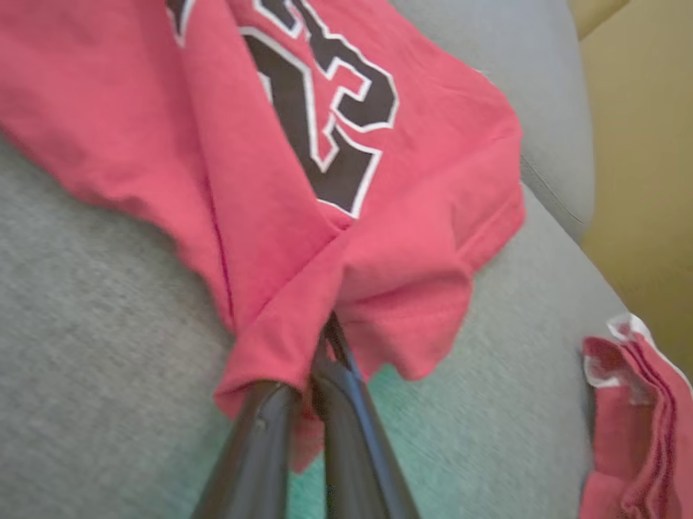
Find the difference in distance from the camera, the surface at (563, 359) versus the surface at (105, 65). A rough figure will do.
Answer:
Approx. 115 mm.
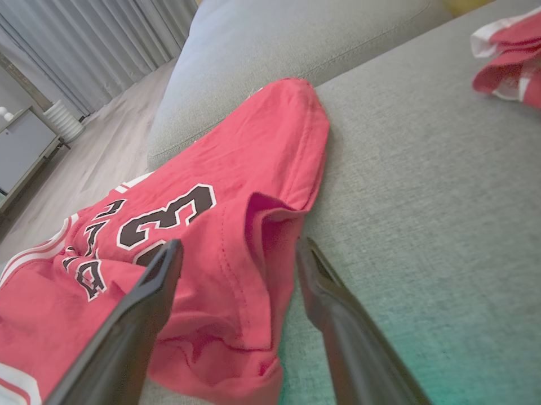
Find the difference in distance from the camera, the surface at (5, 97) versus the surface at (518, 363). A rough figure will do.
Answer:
Approx. 2341 mm.
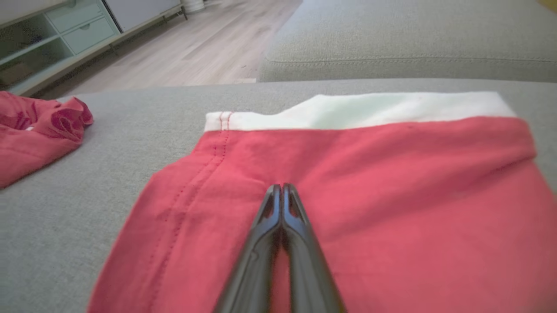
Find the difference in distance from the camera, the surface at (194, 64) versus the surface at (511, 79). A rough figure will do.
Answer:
Approx. 1102 mm.
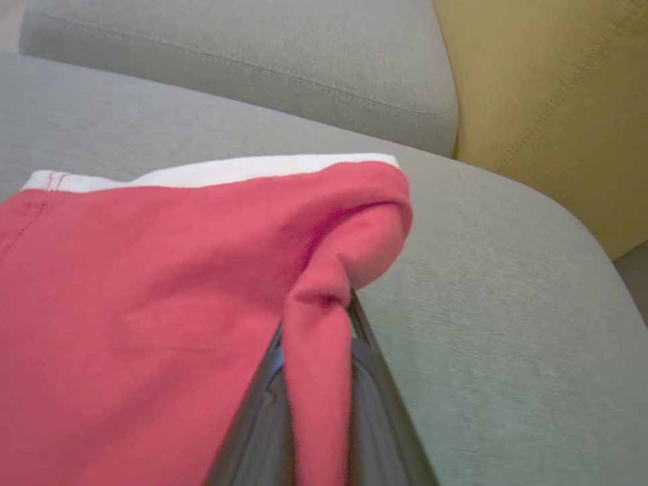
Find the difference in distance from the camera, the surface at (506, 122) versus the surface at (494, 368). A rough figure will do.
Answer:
Approx. 221 mm.
